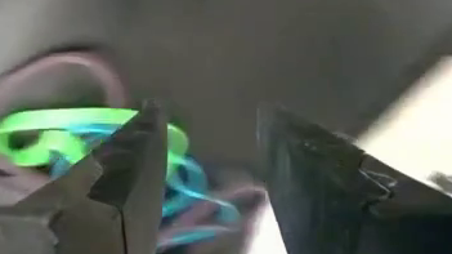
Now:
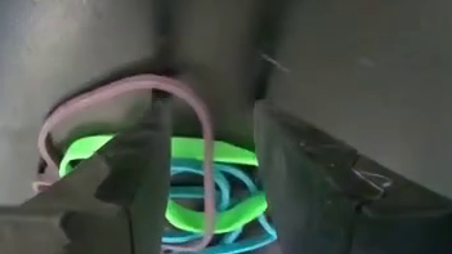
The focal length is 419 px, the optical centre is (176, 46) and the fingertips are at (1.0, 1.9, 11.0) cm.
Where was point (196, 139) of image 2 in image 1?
[112, 109]
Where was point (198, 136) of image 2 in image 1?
[111, 105]
